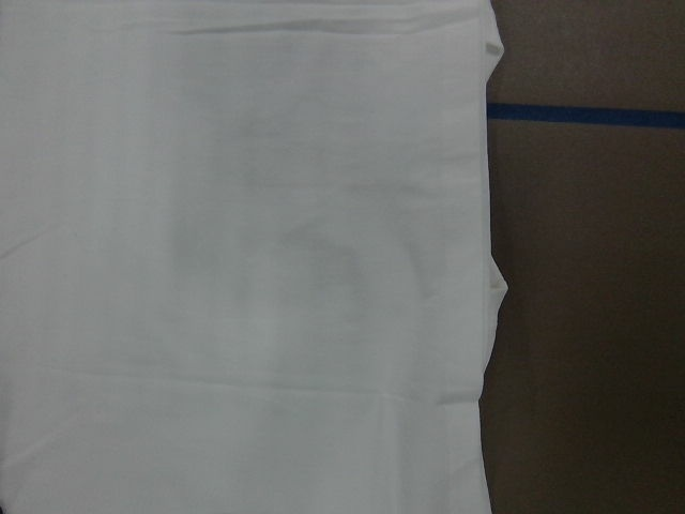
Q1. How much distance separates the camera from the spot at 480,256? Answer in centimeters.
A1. 29.5 centimeters

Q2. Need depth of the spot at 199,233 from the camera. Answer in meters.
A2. 0.317 meters

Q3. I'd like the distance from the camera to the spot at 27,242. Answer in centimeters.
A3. 33.4 centimeters

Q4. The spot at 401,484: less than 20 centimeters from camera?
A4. No

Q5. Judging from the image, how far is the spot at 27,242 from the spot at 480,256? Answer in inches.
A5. 11.7 inches

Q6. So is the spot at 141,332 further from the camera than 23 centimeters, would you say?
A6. Yes

